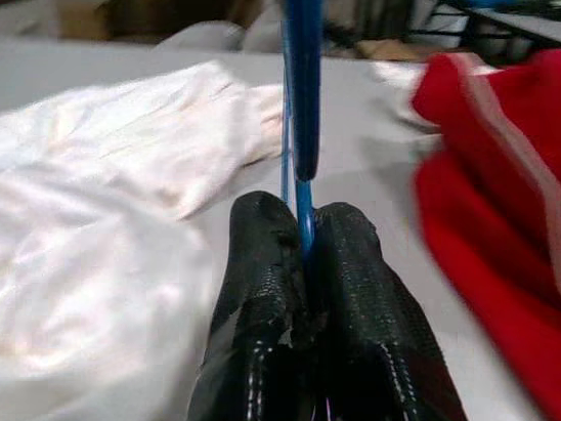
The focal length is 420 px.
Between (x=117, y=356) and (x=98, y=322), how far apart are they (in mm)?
19

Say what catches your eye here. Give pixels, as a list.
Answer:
- blue wire [301,77]

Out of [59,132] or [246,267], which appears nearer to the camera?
[246,267]

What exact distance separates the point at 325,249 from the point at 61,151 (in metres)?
0.275

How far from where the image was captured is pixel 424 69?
326 mm

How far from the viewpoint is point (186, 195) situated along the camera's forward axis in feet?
0.967

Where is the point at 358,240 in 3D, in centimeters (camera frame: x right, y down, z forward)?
(1.5, 0.5, 7.7)

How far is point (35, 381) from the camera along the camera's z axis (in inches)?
6.39

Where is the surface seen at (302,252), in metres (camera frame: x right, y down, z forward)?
(0.004, 0.008, 0.080)

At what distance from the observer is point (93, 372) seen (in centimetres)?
17.4

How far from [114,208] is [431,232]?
0.670 ft

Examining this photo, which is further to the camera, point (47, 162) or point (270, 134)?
point (270, 134)

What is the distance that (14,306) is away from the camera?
179mm

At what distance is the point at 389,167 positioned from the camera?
14.91 inches

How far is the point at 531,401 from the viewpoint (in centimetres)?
19.6

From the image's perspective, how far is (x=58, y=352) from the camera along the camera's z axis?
0.174m

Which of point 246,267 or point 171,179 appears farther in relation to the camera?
point 171,179

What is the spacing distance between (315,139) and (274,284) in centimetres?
2.5
